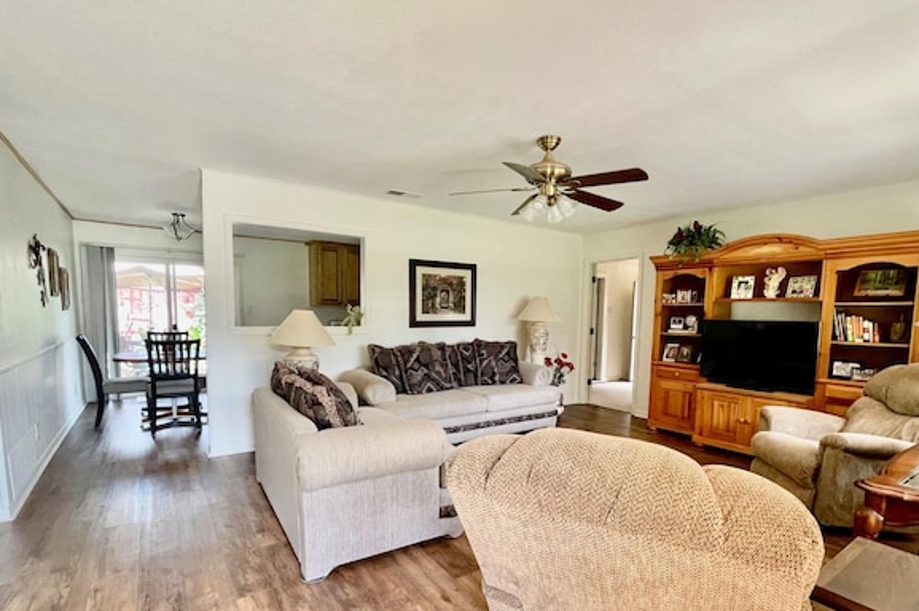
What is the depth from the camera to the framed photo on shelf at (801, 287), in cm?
422.7
